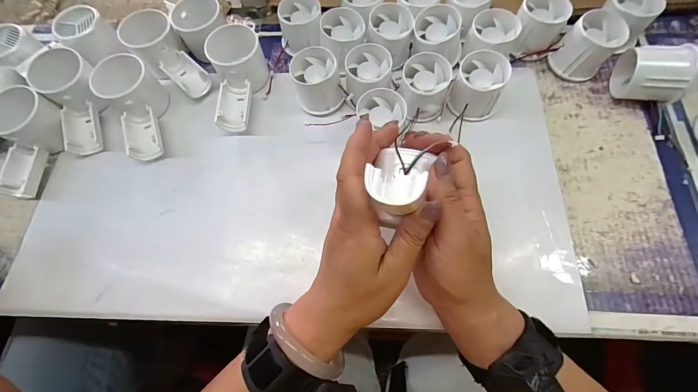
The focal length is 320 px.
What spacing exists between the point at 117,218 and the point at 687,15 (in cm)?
71.7

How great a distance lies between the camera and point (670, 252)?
1.007 ft

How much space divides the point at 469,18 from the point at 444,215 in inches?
10.64

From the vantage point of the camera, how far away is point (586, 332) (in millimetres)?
286

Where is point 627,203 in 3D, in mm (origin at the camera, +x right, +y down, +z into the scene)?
(279, 8, 324)

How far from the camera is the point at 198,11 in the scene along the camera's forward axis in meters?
0.402

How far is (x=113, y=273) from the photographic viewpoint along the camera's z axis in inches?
12.35

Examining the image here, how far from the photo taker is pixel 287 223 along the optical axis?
13.08 inches

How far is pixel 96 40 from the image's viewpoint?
1.266 ft

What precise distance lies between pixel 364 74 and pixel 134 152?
10.52 inches

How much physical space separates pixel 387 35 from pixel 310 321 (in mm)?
316

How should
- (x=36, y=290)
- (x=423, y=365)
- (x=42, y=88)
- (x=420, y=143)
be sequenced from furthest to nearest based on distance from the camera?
(x=423, y=365)
(x=42, y=88)
(x=36, y=290)
(x=420, y=143)

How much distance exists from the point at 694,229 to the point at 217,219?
1.553ft

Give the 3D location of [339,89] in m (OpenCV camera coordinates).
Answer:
(-0.011, -0.121, 0.361)

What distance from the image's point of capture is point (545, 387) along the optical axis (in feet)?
0.601

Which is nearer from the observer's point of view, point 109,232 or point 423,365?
point 109,232

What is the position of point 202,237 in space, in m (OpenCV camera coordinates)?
(-0.153, 0.043, 0.330)

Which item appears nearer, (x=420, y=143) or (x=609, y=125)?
(x=420, y=143)

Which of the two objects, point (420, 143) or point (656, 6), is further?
point (656, 6)

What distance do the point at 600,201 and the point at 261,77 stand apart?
1.286ft

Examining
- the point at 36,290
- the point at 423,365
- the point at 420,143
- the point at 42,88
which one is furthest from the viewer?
the point at 423,365

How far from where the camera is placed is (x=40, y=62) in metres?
0.349

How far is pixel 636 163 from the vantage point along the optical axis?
33.9 centimetres
